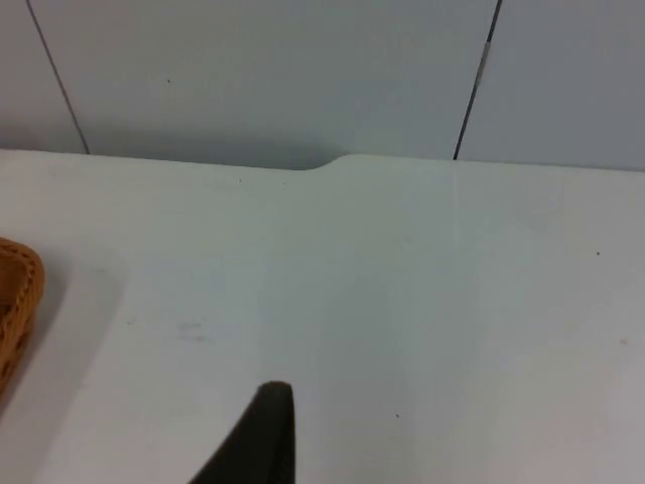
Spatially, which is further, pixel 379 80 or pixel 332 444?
pixel 379 80

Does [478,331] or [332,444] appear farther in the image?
[478,331]

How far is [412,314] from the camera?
55.2 cm

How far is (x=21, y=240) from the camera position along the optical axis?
592mm

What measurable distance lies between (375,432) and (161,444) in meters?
0.17

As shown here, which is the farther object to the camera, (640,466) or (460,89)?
(460,89)

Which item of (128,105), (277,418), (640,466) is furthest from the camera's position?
(128,105)

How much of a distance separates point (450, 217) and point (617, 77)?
0.19 metres

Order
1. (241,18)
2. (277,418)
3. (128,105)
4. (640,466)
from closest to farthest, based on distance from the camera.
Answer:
(277,418)
(640,466)
(241,18)
(128,105)

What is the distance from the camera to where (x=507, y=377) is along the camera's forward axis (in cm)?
51.7

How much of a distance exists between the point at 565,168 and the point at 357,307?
0.29m

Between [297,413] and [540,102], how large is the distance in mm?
373

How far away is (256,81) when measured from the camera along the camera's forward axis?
597mm

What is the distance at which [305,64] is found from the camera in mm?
576

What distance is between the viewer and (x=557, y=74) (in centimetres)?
56.6

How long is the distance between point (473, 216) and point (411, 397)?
8.37 inches

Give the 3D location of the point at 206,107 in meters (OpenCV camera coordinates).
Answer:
(-0.118, -0.156, 0.631)

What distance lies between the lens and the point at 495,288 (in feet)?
1.87

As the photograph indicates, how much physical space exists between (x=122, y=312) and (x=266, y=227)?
158 millimetres

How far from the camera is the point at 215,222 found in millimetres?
611

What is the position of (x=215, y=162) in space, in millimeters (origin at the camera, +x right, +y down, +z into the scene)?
(-121, -110, 700)

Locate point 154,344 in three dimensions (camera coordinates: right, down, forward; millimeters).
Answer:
(-143, 73, 528)

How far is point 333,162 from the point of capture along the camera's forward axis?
664 mm
